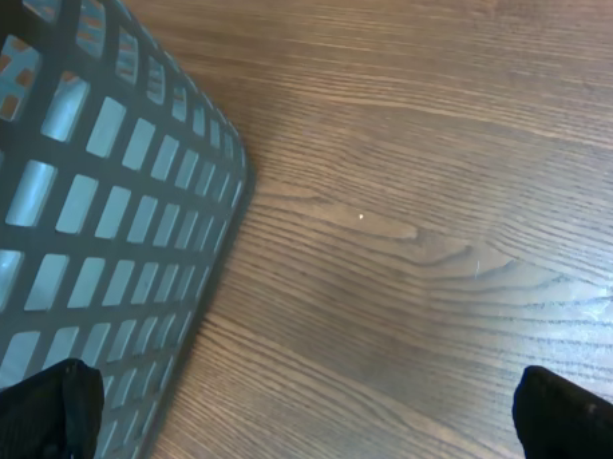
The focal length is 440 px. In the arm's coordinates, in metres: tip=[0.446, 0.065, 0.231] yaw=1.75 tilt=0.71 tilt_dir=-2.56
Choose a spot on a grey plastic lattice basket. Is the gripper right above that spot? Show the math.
Grey plastic lattice basket: at (66, 179)
Spot straight below the gripper: (405, 335)
Gap right in the picture ≈ -0.116 m
Gap up in the picture ≈ 0.070 m
Picture right, in the arm's axes = (cos(yaw), sin(yaw)) = (cos(1.75), sin(1.75)) = (-0.178, 0.984)
Picture up, in the arm's axes = (-sin(yaw), cos(yaw)) = (-0.984, -0.178)
Move = gap right × picture right + gap up × picture up = -0.116 × (-0.178, 0.984) + 0.070 × (-0.984, -0.178) = (-0.048, -0.127) m
New position = tip + move = (0.446, 0.065) + (-0.048, -0.127) = (0.398, -0.062) m
Length of the move = √((-0.048)² + (-0.127)²) = 0.136 m
Lined up (within 0.02 m)? 0.136 ≥ 0.02, so no
